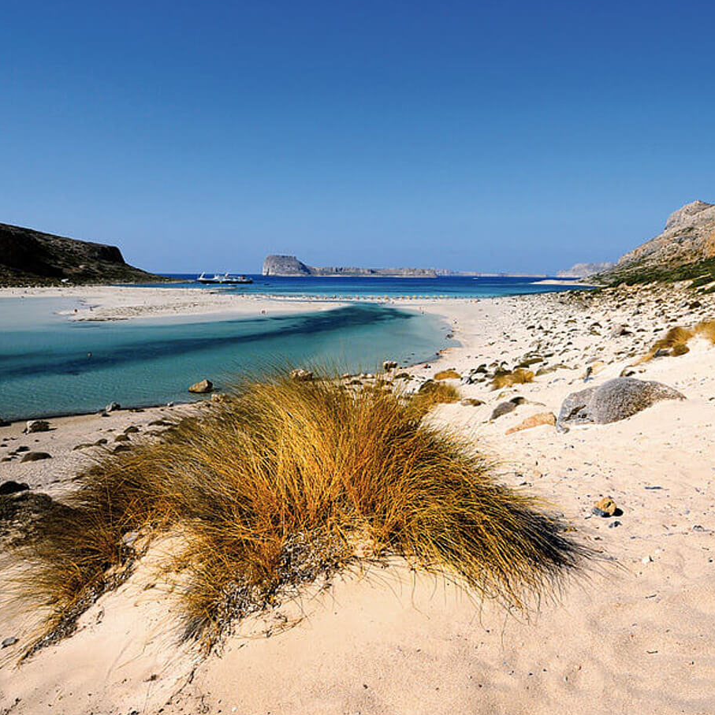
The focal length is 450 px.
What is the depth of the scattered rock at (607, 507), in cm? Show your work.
Endpoints: (591, 509), (622, 509)
Real size ≈ 23.3 cm
Size in the image = 622 − 591 = 31 px
Distance = focal length × real size ÷ size in the image = 450 × 23.3 ÷ 31 = 338.2 cm
